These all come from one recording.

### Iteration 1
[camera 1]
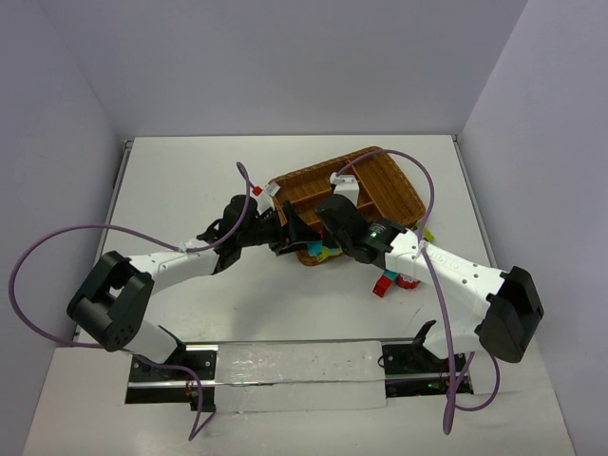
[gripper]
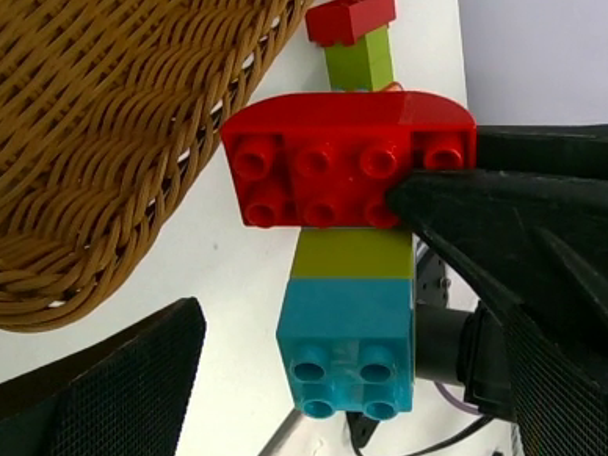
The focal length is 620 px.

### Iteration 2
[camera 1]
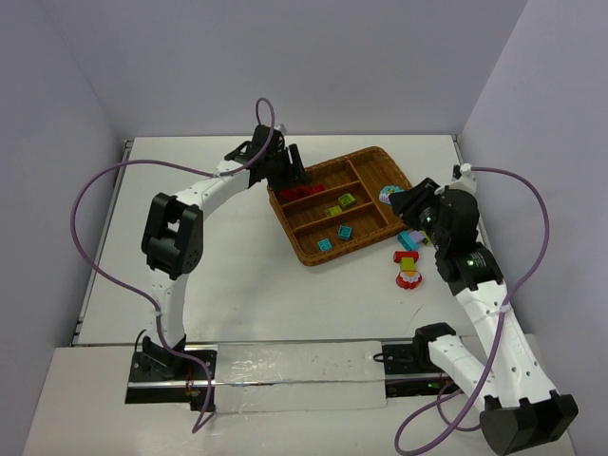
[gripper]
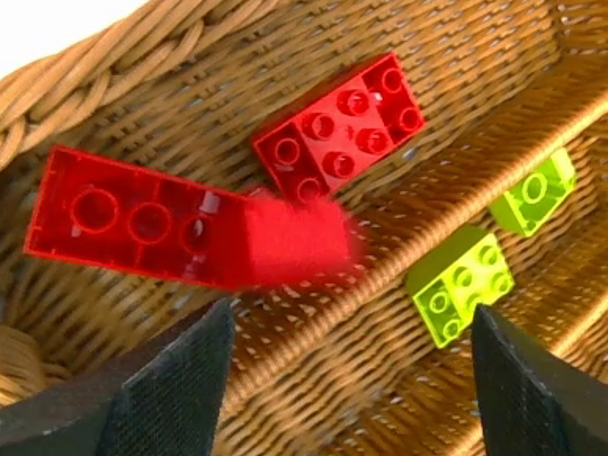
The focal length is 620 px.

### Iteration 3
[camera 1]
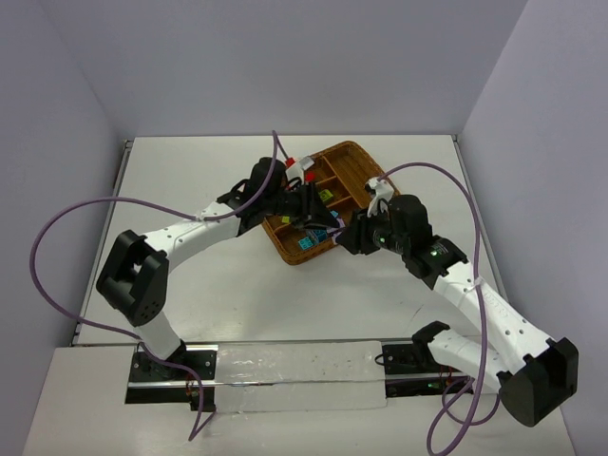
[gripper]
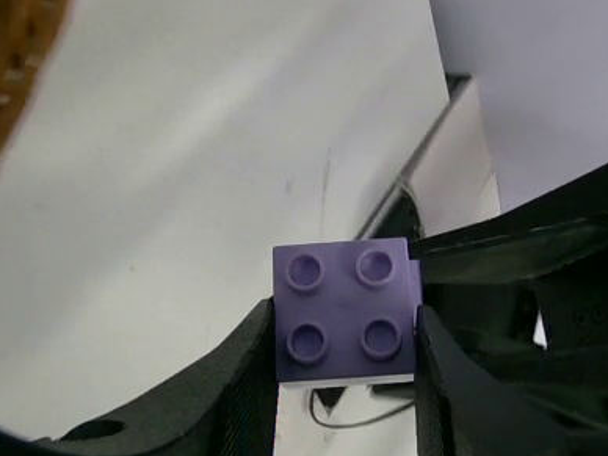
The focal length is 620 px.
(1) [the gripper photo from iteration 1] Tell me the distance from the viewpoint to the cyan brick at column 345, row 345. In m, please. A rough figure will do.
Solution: It's 0.14 metres away.
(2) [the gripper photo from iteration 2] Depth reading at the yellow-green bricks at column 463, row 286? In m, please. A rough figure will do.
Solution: That's 0.26 metres.
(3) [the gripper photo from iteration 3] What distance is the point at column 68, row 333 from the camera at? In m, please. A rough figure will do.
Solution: Close to 0.31 metres.
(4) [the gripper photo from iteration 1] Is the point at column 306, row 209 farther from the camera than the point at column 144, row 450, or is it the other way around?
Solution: Farther: the point at column 306, row 209
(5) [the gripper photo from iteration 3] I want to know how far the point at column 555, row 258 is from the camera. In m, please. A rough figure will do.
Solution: About 0.20 metres from the camera.
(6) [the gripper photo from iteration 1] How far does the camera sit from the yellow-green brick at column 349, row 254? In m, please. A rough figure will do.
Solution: The camera is 0.16 metres from the yellow-green brick at column 349, row 254.
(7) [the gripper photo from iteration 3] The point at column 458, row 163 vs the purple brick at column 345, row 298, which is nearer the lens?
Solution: The closer one is the purple brick at column 345, row 298.
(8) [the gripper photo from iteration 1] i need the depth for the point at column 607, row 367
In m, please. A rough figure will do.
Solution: Looks like 0.10 metres.
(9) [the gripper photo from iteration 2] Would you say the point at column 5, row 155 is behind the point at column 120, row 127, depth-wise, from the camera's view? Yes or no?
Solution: No.
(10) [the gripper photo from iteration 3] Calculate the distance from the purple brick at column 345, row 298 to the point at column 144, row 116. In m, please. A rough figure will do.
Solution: I get 0.24 metres.
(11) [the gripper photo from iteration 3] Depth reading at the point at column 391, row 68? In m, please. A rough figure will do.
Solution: It's 0.54 metres away.
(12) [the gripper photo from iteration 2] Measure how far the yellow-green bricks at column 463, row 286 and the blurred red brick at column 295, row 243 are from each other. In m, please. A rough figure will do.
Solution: Just about 0.10 metres.
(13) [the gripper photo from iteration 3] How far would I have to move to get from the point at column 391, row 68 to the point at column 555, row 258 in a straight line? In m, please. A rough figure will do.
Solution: Roughly 0.38 metres in a straight line.
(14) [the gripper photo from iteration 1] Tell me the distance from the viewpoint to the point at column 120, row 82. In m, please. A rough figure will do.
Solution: Approximately 0.26 metres.
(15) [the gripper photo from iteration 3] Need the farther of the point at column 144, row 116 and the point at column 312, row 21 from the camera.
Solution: I think the point at column 312, row 21.
